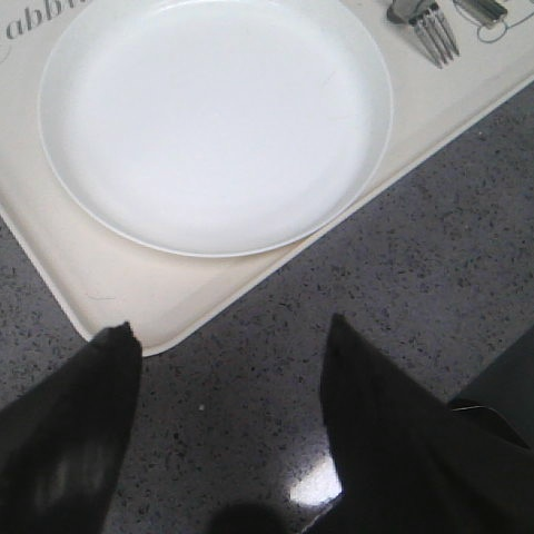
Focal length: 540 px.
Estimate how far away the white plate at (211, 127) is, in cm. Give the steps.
Actual size ≈ 18.4 cm
Edge pixels: (40, 128), (389, 128)
Size in the image = 389 - 40 = 349 px
Distance from the camera = focal length * actual size / size in the image = 540 * 18.4 / 349 = 28.5 cm
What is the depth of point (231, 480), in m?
0.238
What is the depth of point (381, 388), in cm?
9.2
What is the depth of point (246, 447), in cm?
24.3
